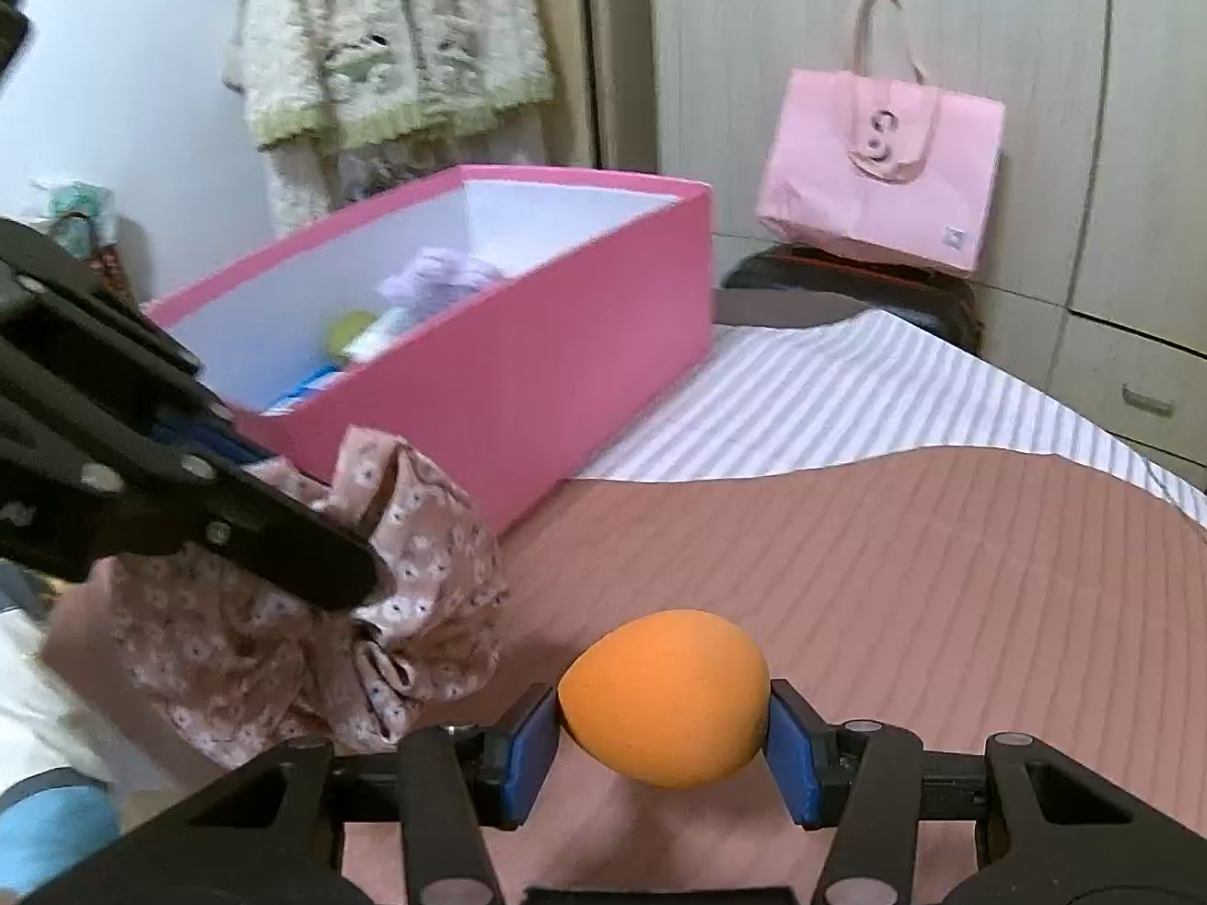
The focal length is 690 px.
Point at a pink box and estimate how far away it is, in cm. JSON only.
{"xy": [532, 373], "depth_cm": 27.9}
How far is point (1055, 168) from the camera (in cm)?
74.9
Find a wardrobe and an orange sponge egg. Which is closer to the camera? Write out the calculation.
Wardrobe: pixel (1161, 120), depth ~ 61.4 cm
Orange sponge egg: pixel (665, 701), depth ~ 12.9 cm
Comparison: 12.9 < 61.4
Answer: orange sponge egg
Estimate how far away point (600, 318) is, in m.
0.31
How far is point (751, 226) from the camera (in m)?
1.04
